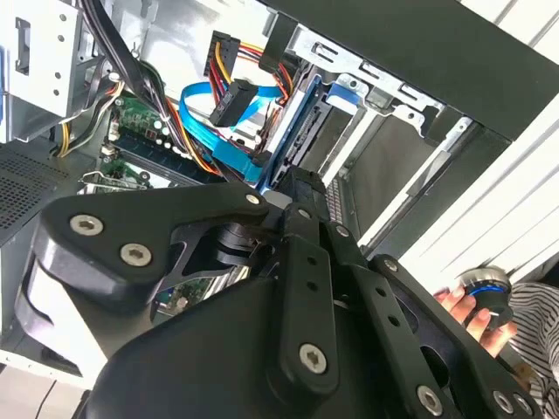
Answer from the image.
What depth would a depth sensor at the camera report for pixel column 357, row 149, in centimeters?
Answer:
37 cm.
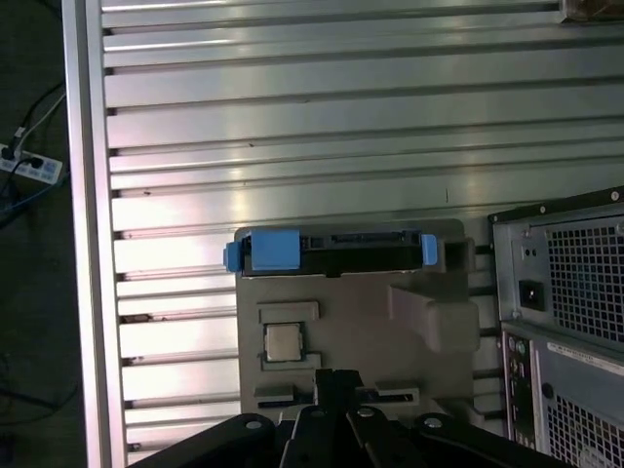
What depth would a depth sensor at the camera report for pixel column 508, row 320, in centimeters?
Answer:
36 cm.
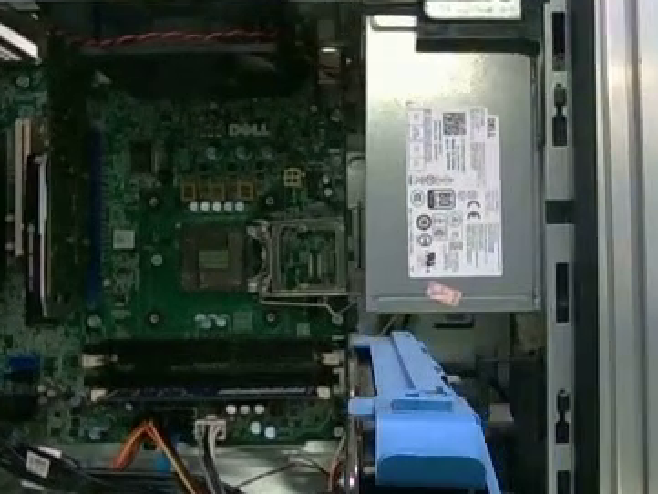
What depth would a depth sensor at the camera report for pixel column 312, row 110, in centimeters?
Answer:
47 cm.
